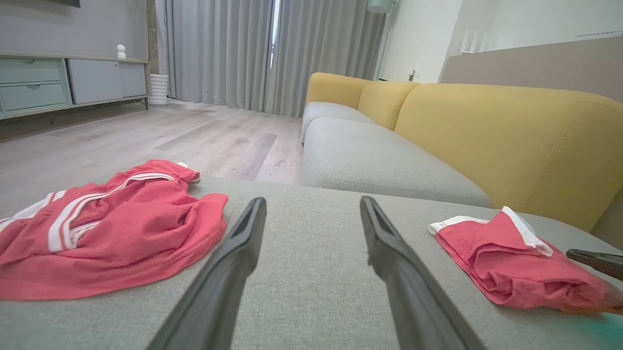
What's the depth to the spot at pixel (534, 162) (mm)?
653 millimetres
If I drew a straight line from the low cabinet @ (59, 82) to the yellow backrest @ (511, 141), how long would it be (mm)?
2563 millimetres
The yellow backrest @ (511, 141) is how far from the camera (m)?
0.728 metres
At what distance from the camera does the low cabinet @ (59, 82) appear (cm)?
153.2 centimetres
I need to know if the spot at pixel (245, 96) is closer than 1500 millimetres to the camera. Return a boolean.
false
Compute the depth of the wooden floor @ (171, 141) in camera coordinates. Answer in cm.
176.0 centimetres
